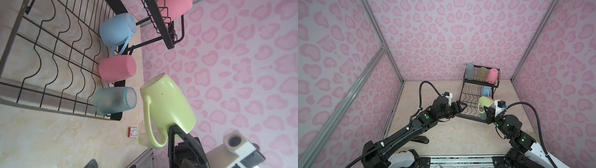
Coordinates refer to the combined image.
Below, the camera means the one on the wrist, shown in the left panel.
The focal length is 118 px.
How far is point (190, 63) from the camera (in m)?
0.65
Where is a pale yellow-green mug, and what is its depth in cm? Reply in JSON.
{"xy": [167, 106], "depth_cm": 20.7}
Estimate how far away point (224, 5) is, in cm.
56.5
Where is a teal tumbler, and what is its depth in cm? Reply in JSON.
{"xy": [114, 100], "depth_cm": 32.1}
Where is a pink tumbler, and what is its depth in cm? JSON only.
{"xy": [117, 68], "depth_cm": 35.3}
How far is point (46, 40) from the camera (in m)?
0.26
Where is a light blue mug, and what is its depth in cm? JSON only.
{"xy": [118, 30], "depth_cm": 36.9}
